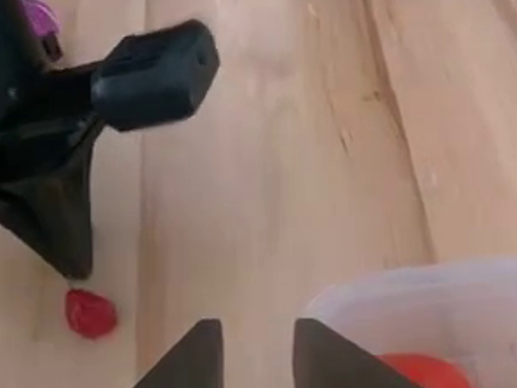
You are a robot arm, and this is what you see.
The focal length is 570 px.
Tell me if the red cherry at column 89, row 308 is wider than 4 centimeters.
No
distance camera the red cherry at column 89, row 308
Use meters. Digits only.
0.264
